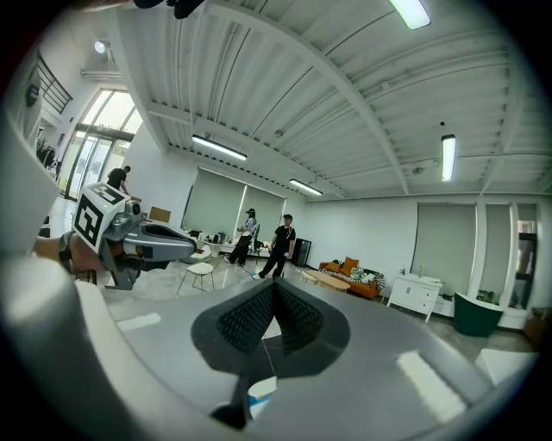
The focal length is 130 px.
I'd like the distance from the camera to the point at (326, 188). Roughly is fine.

353 centimeters

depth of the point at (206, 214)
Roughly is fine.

394 centimeters

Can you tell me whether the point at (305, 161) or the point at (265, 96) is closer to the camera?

The point at (265, 96)

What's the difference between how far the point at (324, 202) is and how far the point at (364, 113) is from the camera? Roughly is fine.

374 centimeters

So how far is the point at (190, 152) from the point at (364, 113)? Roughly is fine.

435 centimeters

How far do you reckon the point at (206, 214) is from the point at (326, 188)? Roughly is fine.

379 centimeters

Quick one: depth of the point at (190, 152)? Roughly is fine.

334 centimeters

